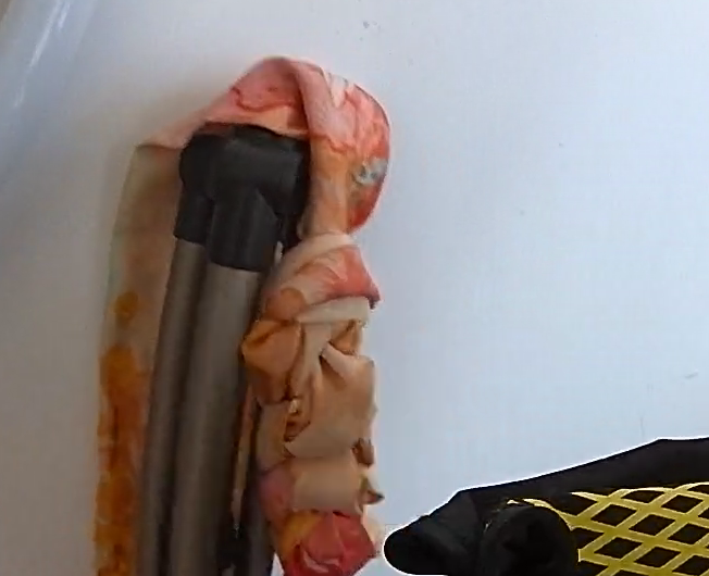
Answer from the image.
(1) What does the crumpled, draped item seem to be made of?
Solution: It seems to be made of thin, soft fabric.
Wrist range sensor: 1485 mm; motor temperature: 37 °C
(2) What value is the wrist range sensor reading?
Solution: The wrist range sensor reads 1485 mm.
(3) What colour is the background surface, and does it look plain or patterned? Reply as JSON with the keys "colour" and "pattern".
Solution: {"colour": "white", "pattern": "plain"}
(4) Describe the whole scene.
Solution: A crumpled cloth in pink, orange and cream hangs over a pair of grey tubes with a black fitting at the top. Behind them is a plain, pale surface. A black gripper finger with a yellow criss-cross pattern reaches in from the lower right.
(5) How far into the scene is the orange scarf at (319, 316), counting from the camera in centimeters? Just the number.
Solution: 19.8
